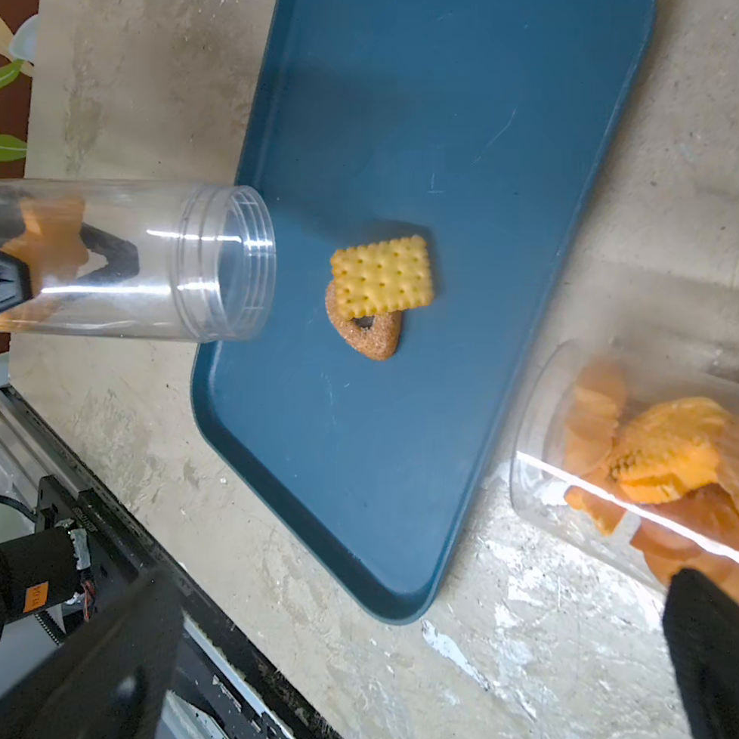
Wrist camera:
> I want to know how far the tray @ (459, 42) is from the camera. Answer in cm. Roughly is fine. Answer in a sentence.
It's roughly 24 cm from the lens.
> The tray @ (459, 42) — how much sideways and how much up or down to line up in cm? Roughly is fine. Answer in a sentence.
Go 2 cm to the right and 9 cm up.
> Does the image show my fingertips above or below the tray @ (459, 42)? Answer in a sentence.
In the image, the fingertips are below the tray @ (459, 42).
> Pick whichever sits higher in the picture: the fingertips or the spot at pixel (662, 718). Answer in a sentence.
The fingertips are higher in the picture.
